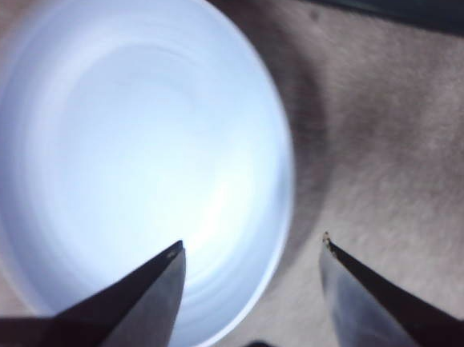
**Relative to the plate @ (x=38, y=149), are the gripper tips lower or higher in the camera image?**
Lower.

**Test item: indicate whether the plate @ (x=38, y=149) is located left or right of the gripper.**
Left.

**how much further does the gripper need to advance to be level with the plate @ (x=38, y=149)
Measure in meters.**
0.118 meters.

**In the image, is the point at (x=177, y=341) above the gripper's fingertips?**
No.

